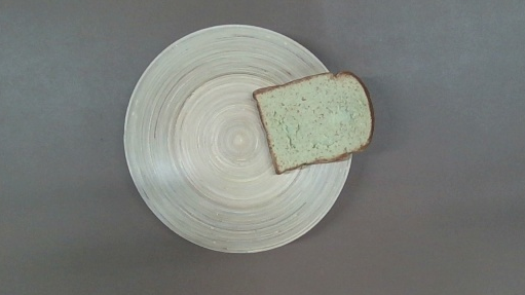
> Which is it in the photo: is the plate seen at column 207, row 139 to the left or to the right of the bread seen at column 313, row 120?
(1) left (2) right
1
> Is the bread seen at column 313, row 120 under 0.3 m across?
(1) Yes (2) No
1
